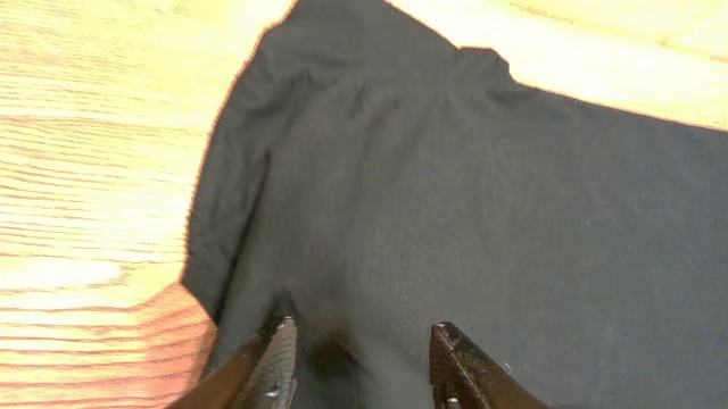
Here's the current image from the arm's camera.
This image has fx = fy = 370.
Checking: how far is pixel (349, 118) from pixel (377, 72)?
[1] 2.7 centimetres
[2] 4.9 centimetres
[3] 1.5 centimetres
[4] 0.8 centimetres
[2] 4.9 centimetres
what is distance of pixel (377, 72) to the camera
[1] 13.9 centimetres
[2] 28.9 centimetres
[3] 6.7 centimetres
[2] 28.9 centimetres
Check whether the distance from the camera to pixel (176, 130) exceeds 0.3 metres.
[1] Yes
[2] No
[2] No
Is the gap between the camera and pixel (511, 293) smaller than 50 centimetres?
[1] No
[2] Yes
[2] Yes
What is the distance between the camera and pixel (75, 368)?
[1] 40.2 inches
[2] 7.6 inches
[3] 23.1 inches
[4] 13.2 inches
[2] 7.6 inches
